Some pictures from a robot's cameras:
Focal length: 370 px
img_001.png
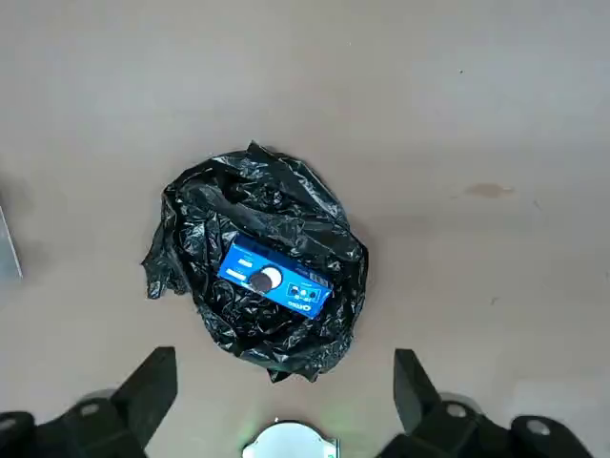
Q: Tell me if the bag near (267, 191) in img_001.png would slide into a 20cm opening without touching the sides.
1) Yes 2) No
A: 2
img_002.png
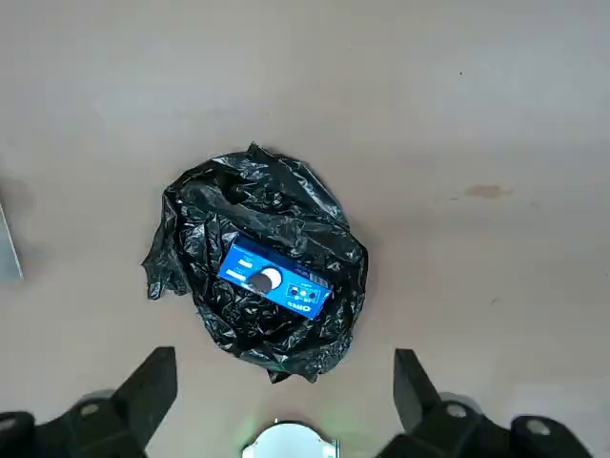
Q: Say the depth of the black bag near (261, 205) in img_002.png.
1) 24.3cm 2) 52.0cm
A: 2
